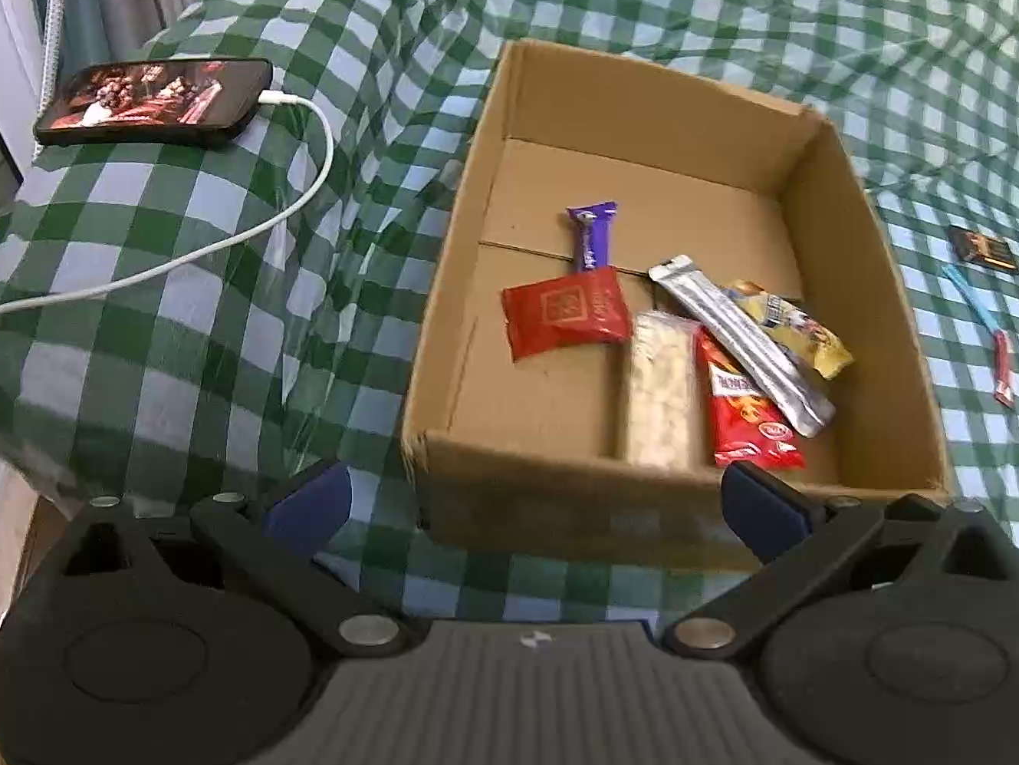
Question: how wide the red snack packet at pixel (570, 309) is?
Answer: 4.7 cm

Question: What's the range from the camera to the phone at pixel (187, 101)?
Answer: 26.9 cm

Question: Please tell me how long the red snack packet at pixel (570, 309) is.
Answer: 7.8 cm

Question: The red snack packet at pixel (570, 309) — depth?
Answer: 36.5 cm

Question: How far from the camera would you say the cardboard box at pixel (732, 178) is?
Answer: 49.4 cm

